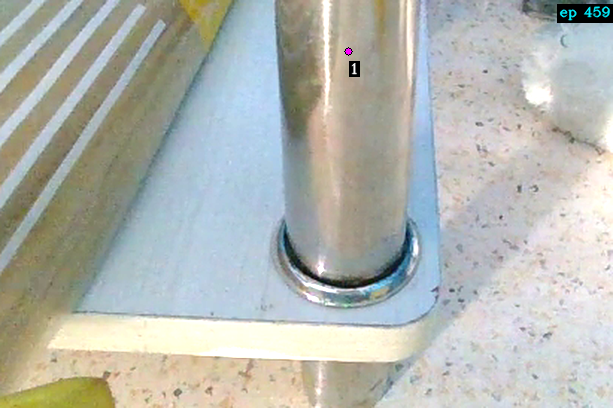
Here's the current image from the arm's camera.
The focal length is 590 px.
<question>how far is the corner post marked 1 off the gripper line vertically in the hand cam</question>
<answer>5.3 cm up</answer>
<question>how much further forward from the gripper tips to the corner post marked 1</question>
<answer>1.4 cm</answer>
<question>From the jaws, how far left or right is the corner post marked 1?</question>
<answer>0.8 cm to the left</answer>
